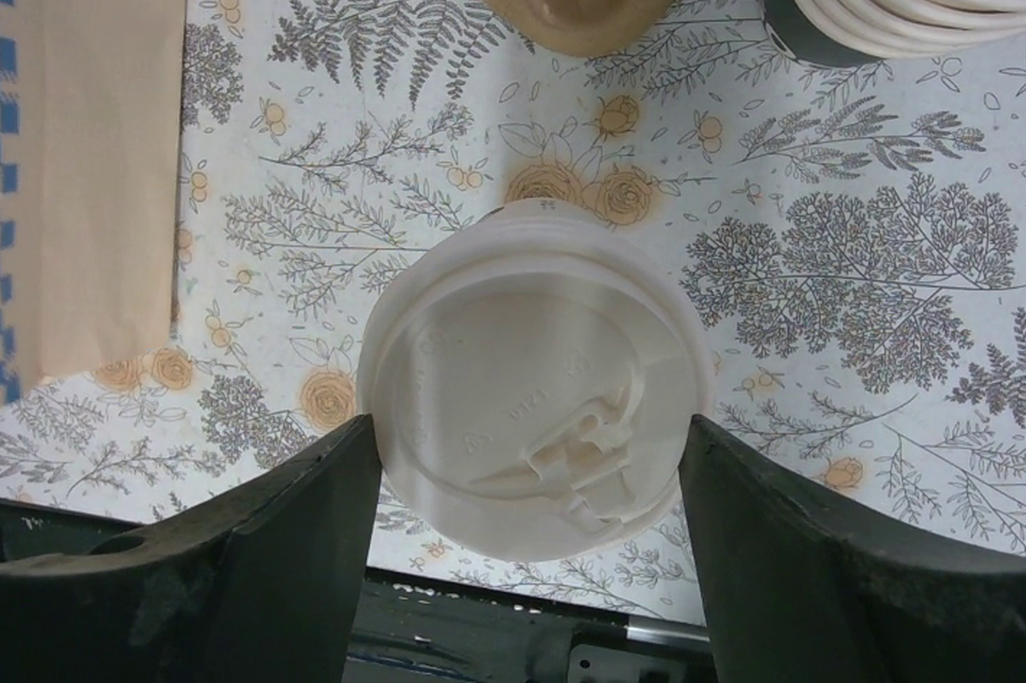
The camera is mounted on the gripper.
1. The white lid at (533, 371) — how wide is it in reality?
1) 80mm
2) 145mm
1
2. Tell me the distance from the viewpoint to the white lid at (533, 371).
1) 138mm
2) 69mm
1
